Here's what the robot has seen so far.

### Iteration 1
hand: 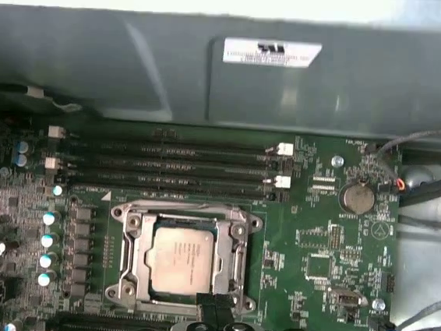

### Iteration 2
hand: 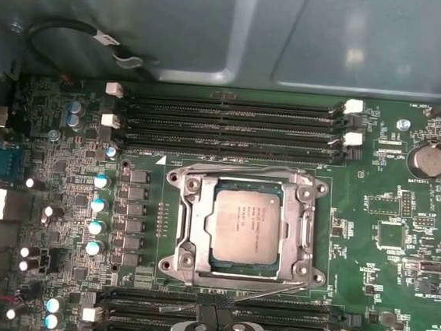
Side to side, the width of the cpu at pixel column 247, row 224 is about 5 centimetres.
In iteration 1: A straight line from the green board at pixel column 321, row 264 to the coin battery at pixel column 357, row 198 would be 5 centimetres long.
